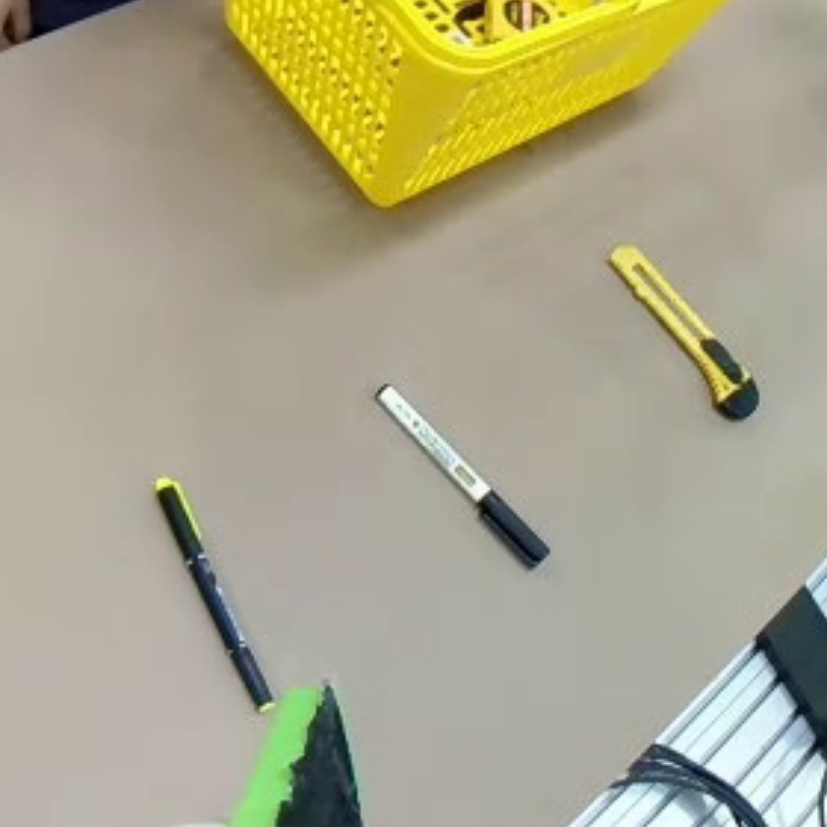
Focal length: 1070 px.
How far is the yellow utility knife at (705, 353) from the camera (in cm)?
74.3
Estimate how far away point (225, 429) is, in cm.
57.5
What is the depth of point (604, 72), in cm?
72.0
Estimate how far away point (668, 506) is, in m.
0.664
